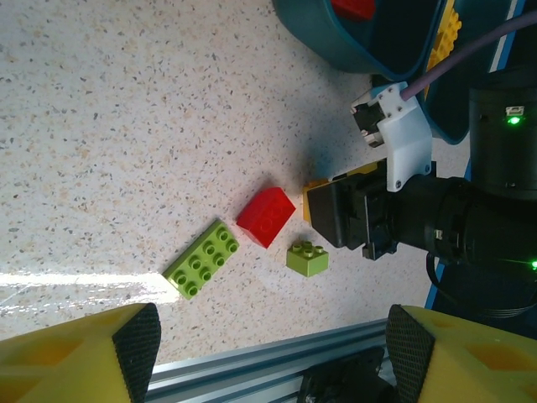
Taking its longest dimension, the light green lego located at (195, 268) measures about 6.0 centimetres.
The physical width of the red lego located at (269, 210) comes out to 3.7 centimetres.
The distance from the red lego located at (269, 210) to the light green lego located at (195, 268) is 8.0 centimetres.
